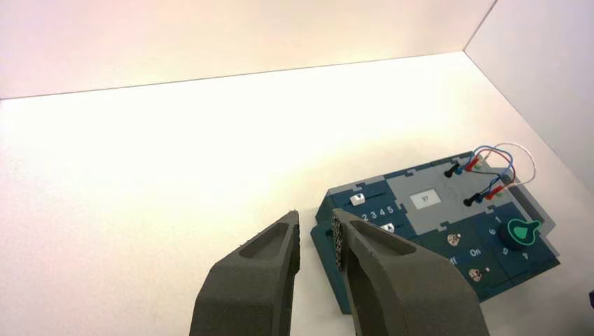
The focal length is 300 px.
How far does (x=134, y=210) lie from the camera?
491mm

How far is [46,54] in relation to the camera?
1.716 feet

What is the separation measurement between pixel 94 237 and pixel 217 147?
24.7cm

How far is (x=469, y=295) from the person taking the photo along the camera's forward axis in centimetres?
7.0

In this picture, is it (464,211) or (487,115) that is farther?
(487,115)

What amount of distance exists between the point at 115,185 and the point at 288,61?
450mm

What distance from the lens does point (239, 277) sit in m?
0.078

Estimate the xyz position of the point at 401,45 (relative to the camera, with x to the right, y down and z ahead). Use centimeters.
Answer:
(27.3, -32.8, 78.7)

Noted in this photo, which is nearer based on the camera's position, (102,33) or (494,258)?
(494,258)

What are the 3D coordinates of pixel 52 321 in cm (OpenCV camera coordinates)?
(-32.1, 19.9, 39.6)

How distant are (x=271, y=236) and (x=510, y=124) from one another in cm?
84.8

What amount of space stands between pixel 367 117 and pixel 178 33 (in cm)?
42.2

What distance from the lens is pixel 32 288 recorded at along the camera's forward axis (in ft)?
1.353

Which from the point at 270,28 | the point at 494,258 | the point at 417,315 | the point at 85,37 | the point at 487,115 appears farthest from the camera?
the point at 487,115

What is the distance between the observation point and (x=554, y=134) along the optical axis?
0.707m

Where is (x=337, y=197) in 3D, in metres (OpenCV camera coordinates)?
(0.063, 0.041, 0.457)

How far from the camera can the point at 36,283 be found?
1.362ft

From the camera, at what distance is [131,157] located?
0.541 metres

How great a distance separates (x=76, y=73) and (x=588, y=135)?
1.050 meters

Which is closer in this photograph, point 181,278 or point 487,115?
point 181,278

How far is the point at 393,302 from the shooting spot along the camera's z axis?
74 mm

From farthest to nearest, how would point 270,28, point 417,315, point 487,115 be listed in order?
point 487,115, point 270,28, point 417,315

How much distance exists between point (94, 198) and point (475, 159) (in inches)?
25.36
